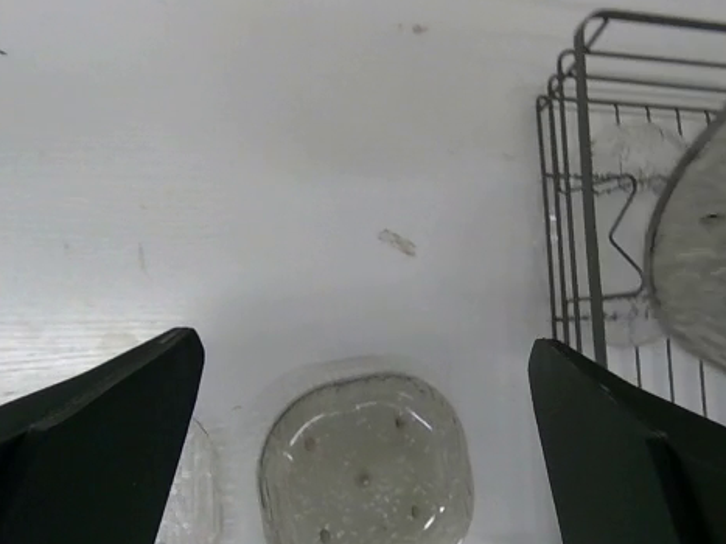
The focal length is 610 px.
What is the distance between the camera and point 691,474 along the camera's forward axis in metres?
0.069

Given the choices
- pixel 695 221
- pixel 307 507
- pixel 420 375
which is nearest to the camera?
pixel 695 221

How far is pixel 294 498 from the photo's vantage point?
15.94 inches

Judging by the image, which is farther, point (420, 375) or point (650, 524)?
point (420, 375)

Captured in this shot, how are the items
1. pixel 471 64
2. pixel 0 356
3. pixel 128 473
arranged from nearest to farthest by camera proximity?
pixel 128 473 → pixel 0 356 → pixel 471 64

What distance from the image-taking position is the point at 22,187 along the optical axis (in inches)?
15.30

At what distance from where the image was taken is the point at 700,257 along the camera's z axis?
0.664 ft

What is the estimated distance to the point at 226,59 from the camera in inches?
16.86

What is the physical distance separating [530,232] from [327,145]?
0.556 feet

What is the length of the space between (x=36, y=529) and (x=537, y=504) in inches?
16.67

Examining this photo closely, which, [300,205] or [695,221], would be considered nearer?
[695,221]

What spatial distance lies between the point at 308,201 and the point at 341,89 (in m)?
0.088

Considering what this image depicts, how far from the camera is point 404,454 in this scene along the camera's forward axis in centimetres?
42.6

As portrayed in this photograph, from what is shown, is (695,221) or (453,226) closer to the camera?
(695,221)

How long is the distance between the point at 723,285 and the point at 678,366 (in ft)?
1.034

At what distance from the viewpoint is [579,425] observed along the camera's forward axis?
0.109 metres

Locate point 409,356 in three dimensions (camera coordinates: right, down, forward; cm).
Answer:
(3.4, 6.0, 43.5)

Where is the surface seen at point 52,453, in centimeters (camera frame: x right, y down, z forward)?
(-4.4, 2.6, 8.8)

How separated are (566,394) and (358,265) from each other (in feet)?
1.056

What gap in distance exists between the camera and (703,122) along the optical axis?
0.519 metres

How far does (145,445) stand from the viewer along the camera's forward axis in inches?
4.73

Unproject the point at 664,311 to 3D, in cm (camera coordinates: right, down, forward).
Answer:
(10.8, 1.4, 21.4)

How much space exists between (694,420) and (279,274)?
0.348m
